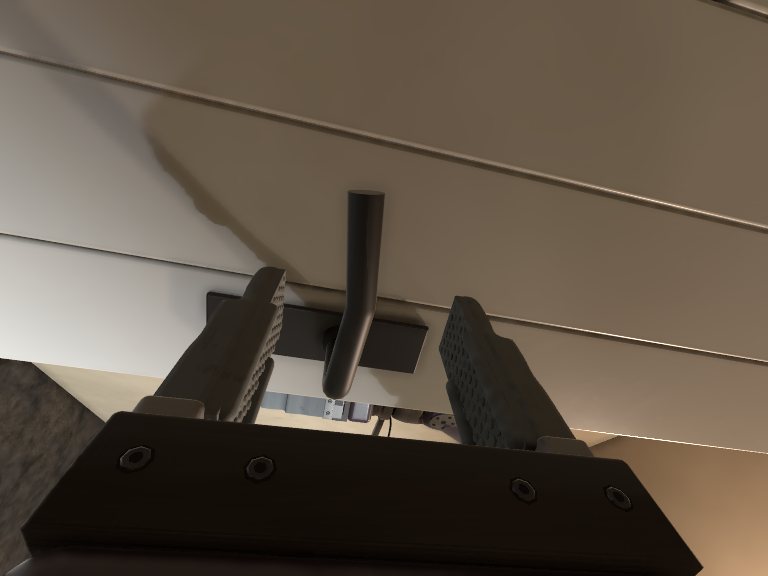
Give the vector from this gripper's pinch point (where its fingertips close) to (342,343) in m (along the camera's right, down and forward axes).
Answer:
(-0.014, 0.018, 0.030)

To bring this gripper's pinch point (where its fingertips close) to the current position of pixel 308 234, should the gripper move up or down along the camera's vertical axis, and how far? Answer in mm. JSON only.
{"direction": "up", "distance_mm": 43}

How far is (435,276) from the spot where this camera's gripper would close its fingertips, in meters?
0.097

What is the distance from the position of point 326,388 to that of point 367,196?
0.107 metres

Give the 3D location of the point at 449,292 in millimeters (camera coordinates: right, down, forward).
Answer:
(44, 3, 246)

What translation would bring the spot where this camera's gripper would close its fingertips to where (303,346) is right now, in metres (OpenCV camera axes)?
(-0.049, 0.031, 0.101)

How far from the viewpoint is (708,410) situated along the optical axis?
31.2cm

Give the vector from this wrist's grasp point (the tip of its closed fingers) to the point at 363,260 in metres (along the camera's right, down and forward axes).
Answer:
(-0.002, -0.022, 0.011)

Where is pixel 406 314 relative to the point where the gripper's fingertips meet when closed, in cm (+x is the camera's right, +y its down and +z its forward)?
(2.3, 0.9, 9.9)

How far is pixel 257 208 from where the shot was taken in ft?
0.699

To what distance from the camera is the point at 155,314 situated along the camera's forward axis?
242mm

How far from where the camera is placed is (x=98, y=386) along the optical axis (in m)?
1.464

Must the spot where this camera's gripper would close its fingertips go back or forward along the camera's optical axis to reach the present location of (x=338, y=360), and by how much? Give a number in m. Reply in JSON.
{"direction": "forward", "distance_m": 0.035}

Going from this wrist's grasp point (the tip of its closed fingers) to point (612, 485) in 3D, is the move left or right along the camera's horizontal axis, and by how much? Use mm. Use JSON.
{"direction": "right", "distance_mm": 48}

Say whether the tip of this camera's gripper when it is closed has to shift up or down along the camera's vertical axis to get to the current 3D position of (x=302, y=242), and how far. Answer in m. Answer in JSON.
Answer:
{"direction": "up", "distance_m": 0.038}

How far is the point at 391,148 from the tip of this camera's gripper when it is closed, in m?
0.101

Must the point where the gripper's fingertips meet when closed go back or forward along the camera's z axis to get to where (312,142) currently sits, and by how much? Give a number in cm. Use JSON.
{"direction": "forward", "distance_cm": 4.5}

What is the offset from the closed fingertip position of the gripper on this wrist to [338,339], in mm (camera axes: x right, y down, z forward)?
(-16, 16, 32)
